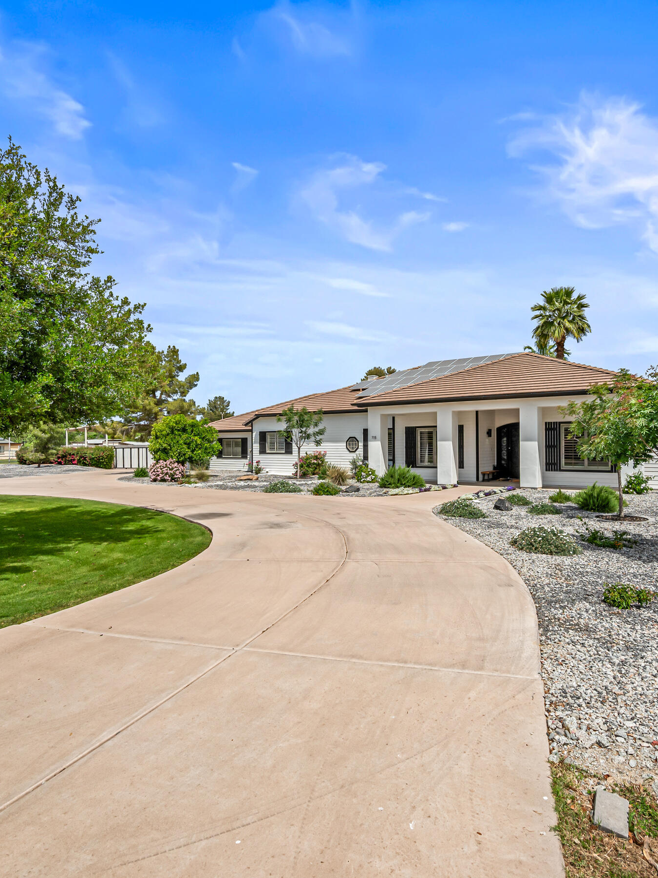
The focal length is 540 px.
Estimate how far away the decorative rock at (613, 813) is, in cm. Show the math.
Edge pixels: (598, 788), (627, 838)
True size ≈ 31.7 cm
Size in pixels = √((627 - 598)² + (838 - 788)²) = 58 px
Depth = focal length · true size / size in pixels = 540 · 31.7 / 58 = 295.1 cm
